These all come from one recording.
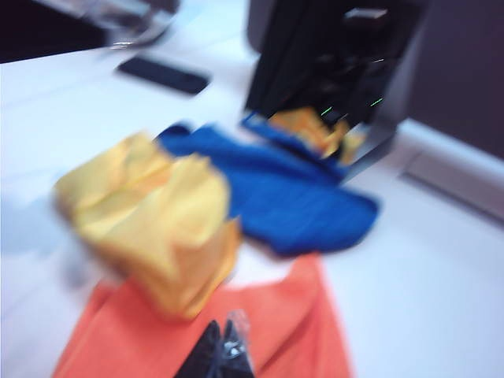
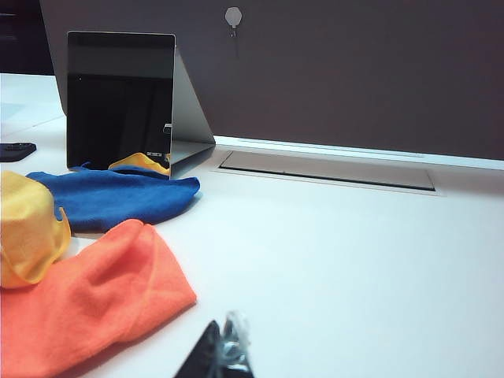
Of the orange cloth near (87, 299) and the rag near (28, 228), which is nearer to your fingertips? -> the orange cloth
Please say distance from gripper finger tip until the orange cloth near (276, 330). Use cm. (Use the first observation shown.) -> around 20.4 cm
